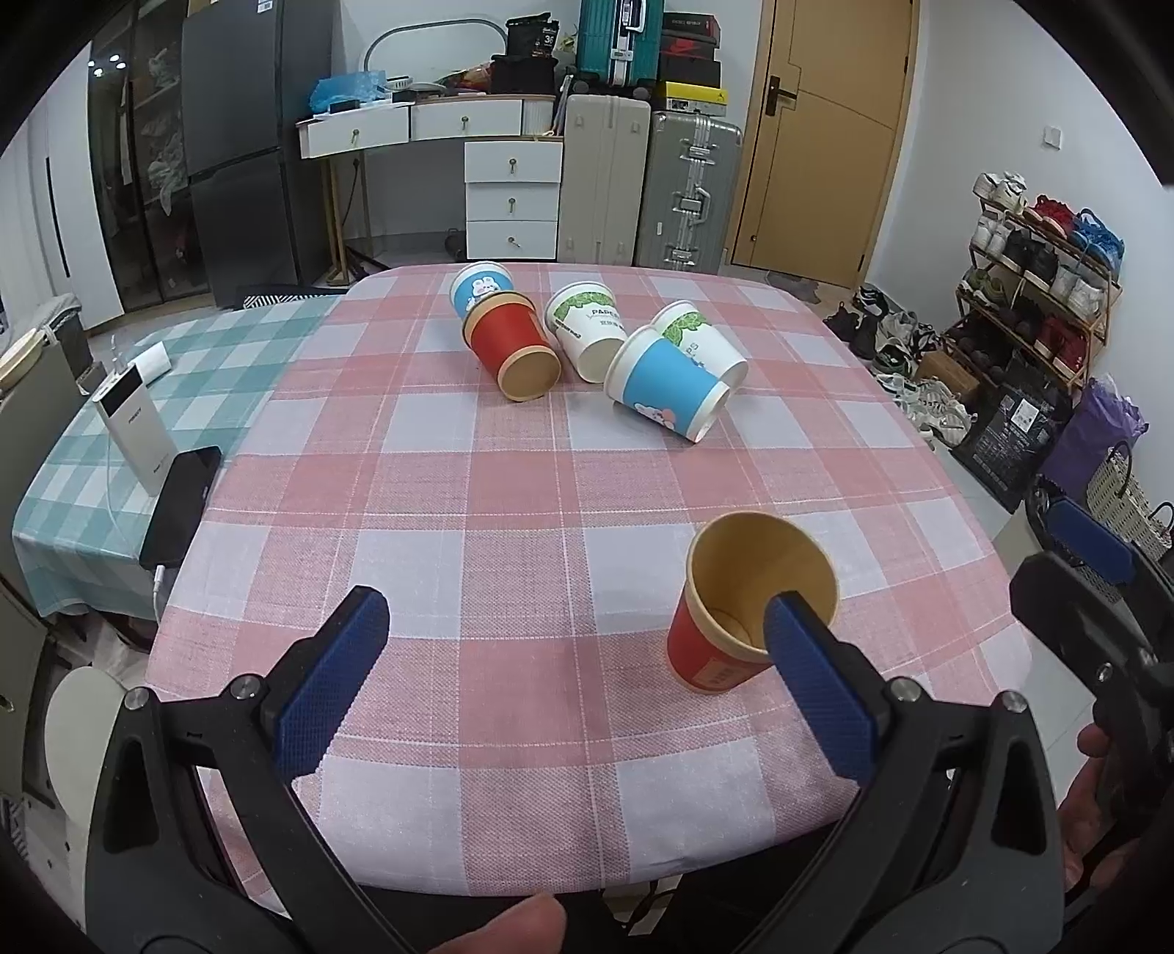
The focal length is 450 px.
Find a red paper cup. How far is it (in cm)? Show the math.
Pixel: (503, 332)
Edge pixels: (482, 362), (541, 332)
Size in the image = √((541 − 482)² + (362 − 332)²) = 66 px
Physical size ≈ 5.6 cm
Depth = focal length × physical size / size in the image = 450 × 5.6 / 66 = 38.2 cm
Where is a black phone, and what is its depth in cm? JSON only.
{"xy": [202, 465], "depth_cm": 39.4}
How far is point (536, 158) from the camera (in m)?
1.325
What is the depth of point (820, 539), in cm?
29.9
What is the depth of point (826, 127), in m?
1.565
